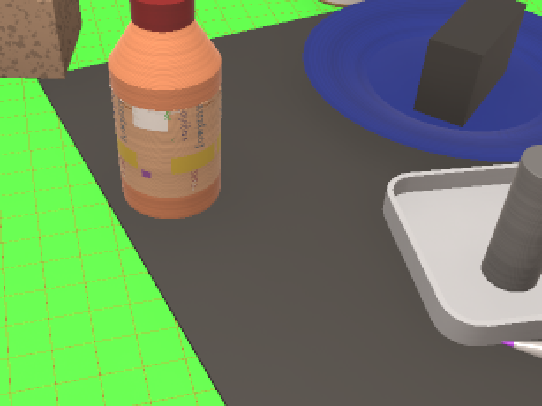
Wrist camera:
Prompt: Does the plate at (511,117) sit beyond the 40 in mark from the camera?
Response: Nope

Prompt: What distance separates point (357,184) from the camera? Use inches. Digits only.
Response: 16.7

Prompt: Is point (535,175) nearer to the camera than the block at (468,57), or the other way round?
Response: point (535,175)

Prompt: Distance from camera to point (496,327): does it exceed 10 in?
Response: Yep

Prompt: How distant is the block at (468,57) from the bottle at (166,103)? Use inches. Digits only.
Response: 7.6

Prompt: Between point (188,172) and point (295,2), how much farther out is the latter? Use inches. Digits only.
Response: 8.9

